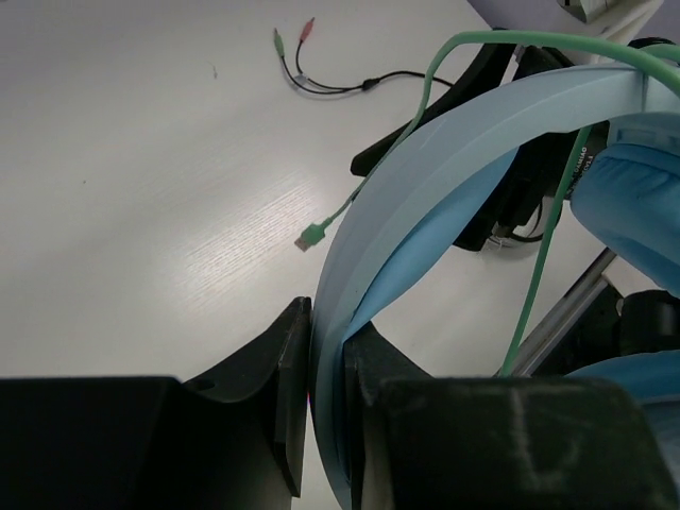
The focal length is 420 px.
- What distance separates the point at <375, 303> from the point at <490, 27> (m)?
- ~0.762 m.
- How far is it from the point at <585, 282> over to the point at <437, 169> (m)?
- ~0.589 m.
- Which is the more distant of the point at <639, 60> and the point at <585, 282>?
- The point at <585, 282>.
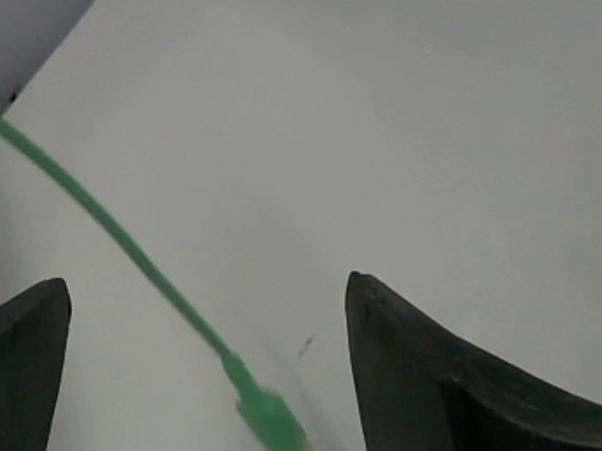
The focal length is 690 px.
- What distance separates the point at <541, 159> from the point at <408, 364> (m)?
- ~0.196 m.
- How far is it from the point at <543, 278> over to the point at <419, 56> (m)?
- ~0.132 m.
- Which is the more distant of the point at <417, 243> and the point at <370, 107>?
- The point at <370, 107>.
